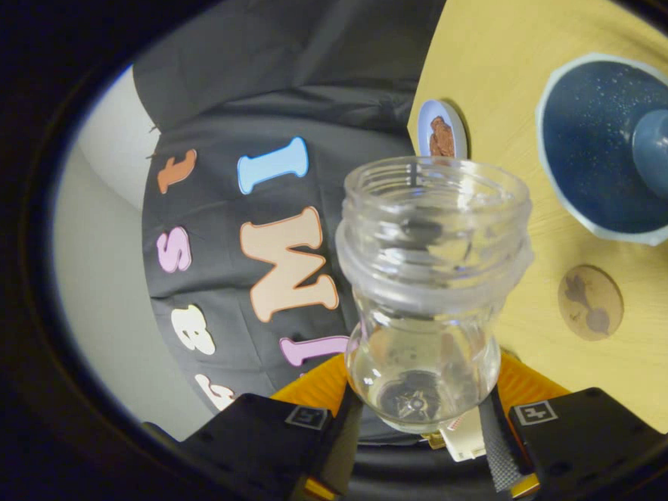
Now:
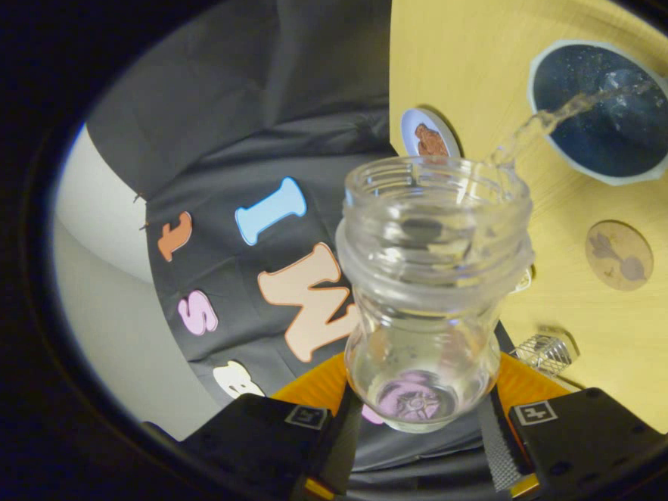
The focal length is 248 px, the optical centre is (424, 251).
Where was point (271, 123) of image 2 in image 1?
[300, 83]
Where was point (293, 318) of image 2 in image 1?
[264, 275]
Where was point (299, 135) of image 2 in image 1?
[324, 98]
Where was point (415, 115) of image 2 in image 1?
[435, 107]
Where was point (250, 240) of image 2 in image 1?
[245, 189]
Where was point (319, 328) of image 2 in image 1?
[286, 291]
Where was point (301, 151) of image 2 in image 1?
[319, 116]
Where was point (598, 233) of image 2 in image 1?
[576, 275]
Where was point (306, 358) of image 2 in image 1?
[265, 318]
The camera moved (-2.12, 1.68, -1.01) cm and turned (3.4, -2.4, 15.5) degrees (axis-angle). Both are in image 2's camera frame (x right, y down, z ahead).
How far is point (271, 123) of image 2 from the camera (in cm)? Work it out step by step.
Same point in image 1: (300, 83)
Lens distortion: too large to triangulate
Depth ≈ 72.9 cm
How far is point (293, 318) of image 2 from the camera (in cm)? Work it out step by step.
Same point in image 1: (264, 275)
Lens distortion: too large to triangulate
Depth ≈ 69.1 cm
